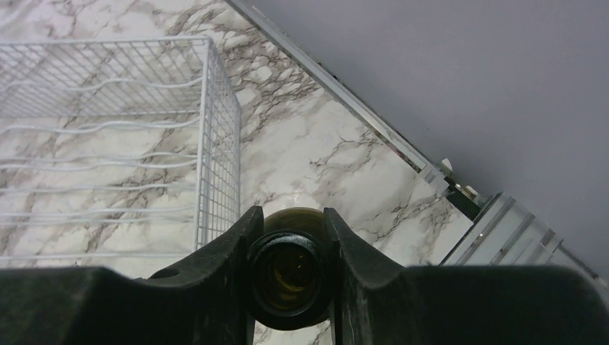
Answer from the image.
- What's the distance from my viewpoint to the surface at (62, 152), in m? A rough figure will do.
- 0.40 m
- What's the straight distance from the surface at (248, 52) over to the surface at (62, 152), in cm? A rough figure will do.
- 28 cm
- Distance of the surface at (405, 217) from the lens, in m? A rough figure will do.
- 0.39 m
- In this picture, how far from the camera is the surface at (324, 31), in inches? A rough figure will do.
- 16 in
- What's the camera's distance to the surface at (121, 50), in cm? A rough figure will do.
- 44 cm
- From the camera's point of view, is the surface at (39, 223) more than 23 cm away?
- yes
